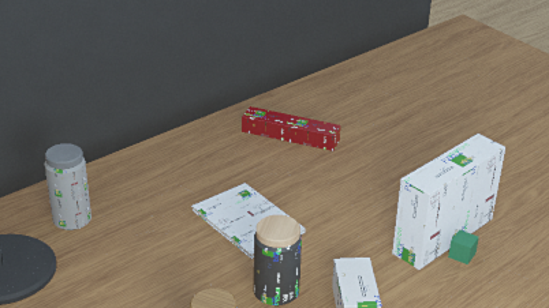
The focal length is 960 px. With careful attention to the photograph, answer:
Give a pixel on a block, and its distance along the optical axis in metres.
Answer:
(463, 247), 1.606 metres

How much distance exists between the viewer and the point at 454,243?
63.53 inches

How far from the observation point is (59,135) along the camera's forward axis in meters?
1.938

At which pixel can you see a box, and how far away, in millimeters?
(291,128), 1915 millimeters

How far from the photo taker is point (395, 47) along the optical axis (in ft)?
7.552

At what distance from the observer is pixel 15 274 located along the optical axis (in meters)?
1.559

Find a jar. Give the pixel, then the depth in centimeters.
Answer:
(277, 259), 146.9 centimeters

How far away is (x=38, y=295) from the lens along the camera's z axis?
1.546 metres

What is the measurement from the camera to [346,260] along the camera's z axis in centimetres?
153.1

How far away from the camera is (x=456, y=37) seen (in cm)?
235.7

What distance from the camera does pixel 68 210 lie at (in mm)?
1654
